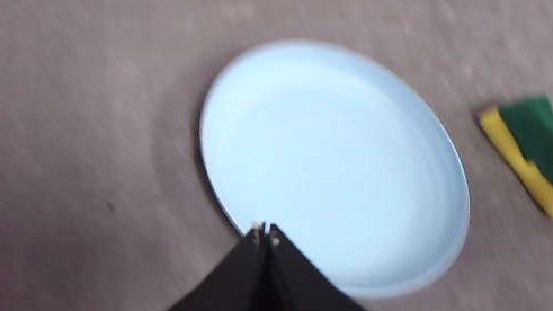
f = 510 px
Q1. At what distance from the camera does the plate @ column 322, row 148 appear? Reply in plain English.
A1. Measured from the camera, the plate is 37.8 centimetres away.

Q2. The plate sits on which side of the fingers, left or right? Reply in plain English.
A2. With the gripper as reference, the plate sits to the right.

